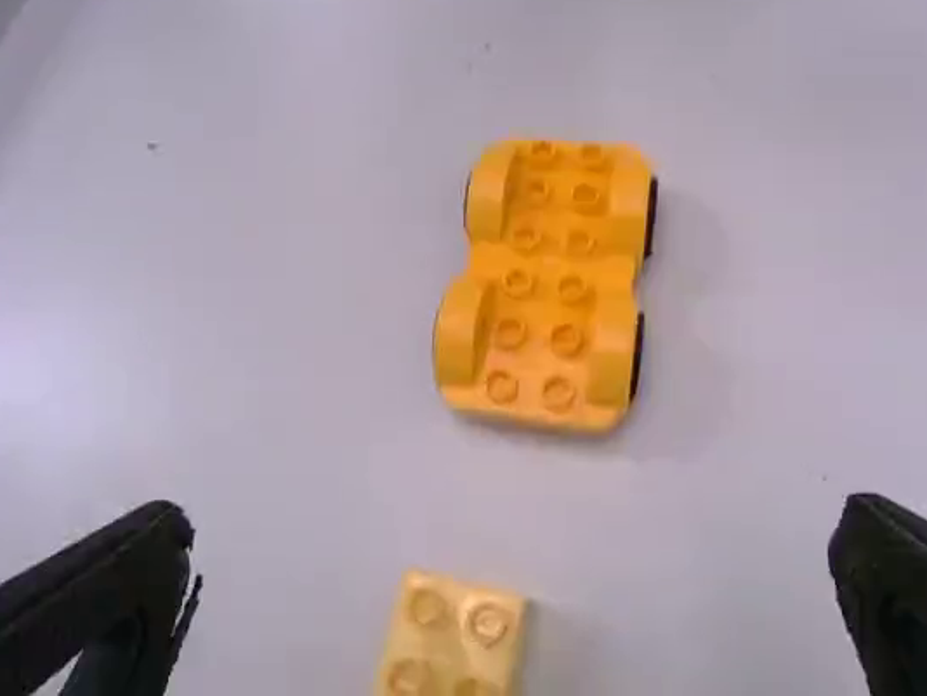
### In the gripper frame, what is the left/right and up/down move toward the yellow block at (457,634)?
1 inch left, 3 inches down

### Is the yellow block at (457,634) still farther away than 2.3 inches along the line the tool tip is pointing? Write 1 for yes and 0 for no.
0

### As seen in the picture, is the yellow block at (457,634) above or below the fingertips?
below

